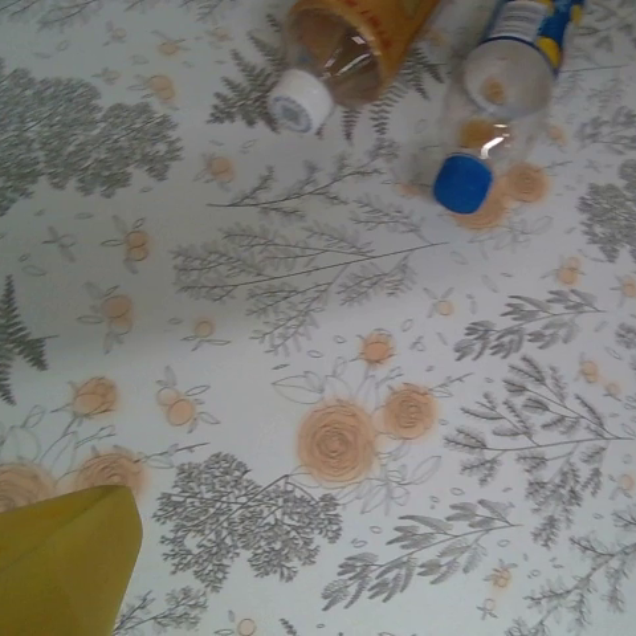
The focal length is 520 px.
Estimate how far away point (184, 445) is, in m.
0.244
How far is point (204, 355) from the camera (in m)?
0.258
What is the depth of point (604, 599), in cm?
27.9
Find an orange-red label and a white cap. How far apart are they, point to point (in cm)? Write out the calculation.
Orange-red label: pixel (390, 25), depth: about 27.0 cm
White cap: pixel (298, 100), depth: about 26.0 cm
Difference across the image: about 6.4 cm
Depth difference = 27.0 - 26.0 = 1.0 cm
Total distance = sqrt(difference across the image^2 + depth difference^2) = sqrt(6.4^2 + 1.0^2) = 6.5 cm
